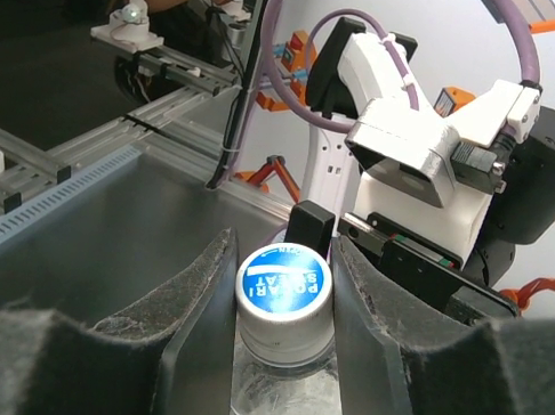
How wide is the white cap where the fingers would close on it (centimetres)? 2.6 centimeters
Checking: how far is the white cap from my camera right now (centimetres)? 12.5 centimeters
